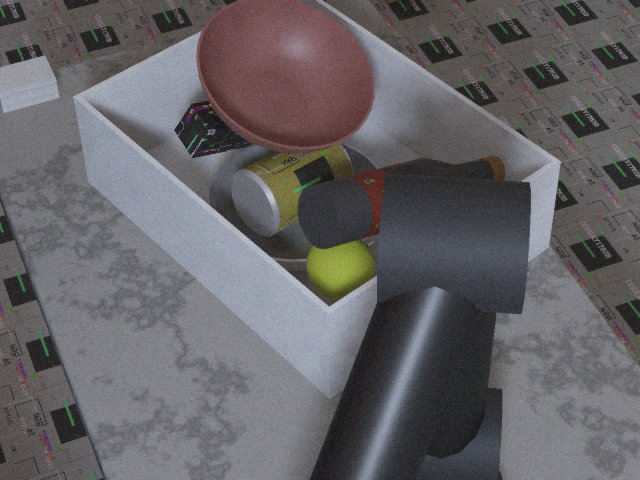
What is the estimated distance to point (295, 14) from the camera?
1530mm

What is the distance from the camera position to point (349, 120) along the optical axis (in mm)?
1498

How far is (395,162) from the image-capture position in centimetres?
159.6

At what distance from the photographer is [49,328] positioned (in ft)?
4.745

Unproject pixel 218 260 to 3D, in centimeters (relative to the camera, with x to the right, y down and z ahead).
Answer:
(-9.9, 2.0, 141.5)

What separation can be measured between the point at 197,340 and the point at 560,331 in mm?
355

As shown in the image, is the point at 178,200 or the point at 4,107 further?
the point at 4,107

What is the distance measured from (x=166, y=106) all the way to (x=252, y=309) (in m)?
0.301

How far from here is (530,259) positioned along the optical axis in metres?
1.492

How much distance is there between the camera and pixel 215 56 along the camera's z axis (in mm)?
1497

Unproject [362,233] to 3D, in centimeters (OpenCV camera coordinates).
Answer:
(3.9, -0.6, 133.9)

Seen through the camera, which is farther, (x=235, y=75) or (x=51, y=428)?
(x=51, y=428)

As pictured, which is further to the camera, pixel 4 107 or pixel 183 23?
pixel 183 23

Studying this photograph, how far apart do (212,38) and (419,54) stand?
5.071ft

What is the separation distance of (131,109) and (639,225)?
1.330 m

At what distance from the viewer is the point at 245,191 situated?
1471mm

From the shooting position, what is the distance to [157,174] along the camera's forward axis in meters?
1.429
